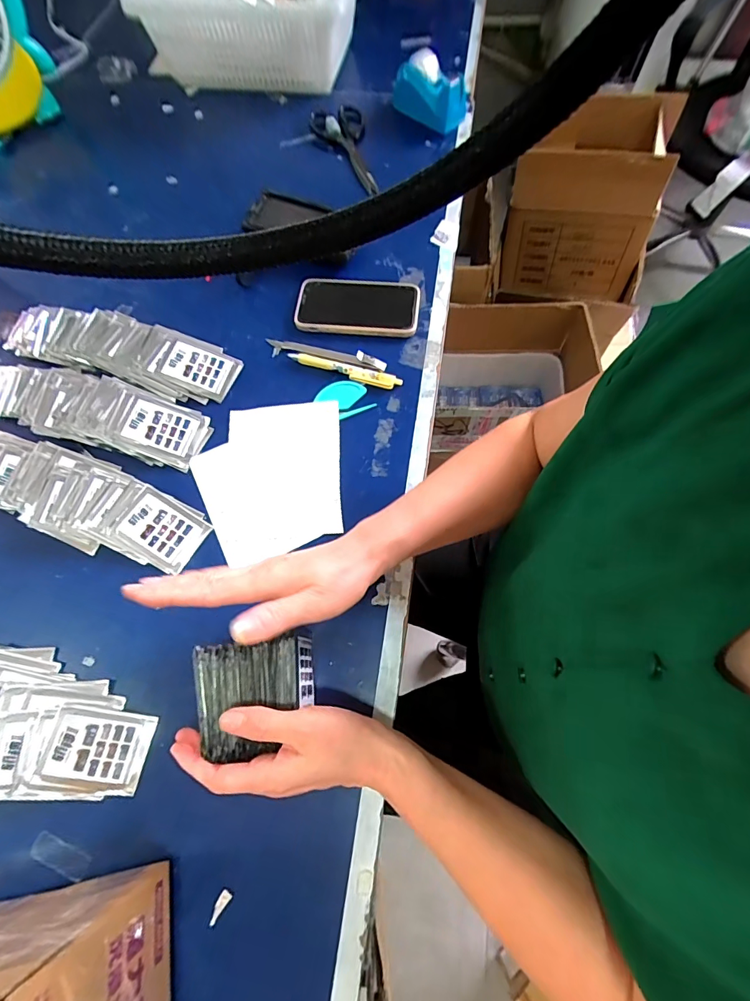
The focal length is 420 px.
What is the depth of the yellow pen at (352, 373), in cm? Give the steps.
Edges: (288, 357), (402, 385)
Physical size across the line of sight ≈ 13.8 cm
Apparent size = √((402 − 288)² + (385 − 357)²) = 117 px
Depth = focal length × physical size / apparent size = 420 × 13.8 / 117 = 49.5 cm
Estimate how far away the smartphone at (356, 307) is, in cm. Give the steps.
Edges: (296, 303), (418, 311)
Physical size across the line of sight ≈ 15.2 cm
Apparent size = √((418 − 296)² + (311 − 303)²) = 122 px
Depth = focal length × physical size / apparent size = 420 × 15.2 / 122 = 52.3 cm
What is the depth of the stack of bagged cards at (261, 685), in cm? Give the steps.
Edges: (235, 643), (235, 763)
Physical size across the line of sight ≈ 9.9 cm
Apparent size = 763 − 643 = 120 px
Depth = focal length × physical size / apparent size = 420 × 9.9 / 120 = 34.6 cm
